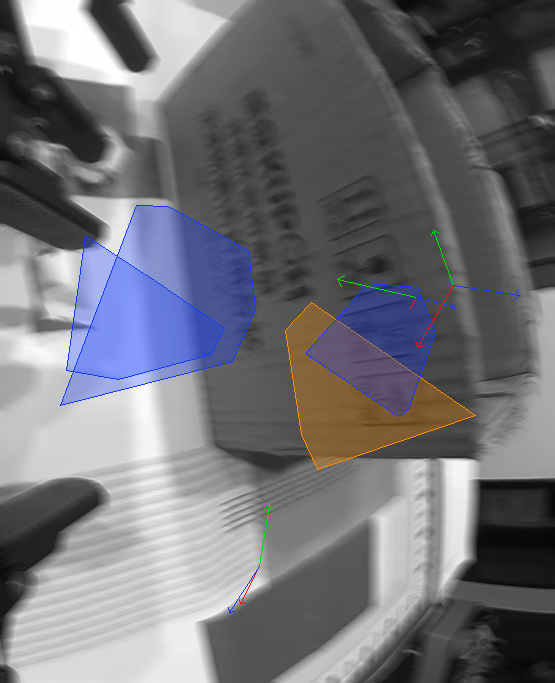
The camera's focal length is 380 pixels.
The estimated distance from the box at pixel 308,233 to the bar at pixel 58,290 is 0.109 meters.
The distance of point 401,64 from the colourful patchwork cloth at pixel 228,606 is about 0.379 meters.
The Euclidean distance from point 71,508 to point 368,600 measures 0.324 meters.
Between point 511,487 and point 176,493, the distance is 3.456 meters.
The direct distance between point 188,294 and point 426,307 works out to 0.138 meters.
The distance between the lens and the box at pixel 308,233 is 0.139 meters.
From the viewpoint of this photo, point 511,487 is 2.680 meters away.
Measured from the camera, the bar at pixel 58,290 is 0.147 meters away.
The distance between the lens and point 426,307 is 0.109 meters.
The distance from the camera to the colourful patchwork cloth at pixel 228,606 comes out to 0.194 meters.
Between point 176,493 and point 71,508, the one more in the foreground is point 71,508.
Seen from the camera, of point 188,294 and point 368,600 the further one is point 368,600.
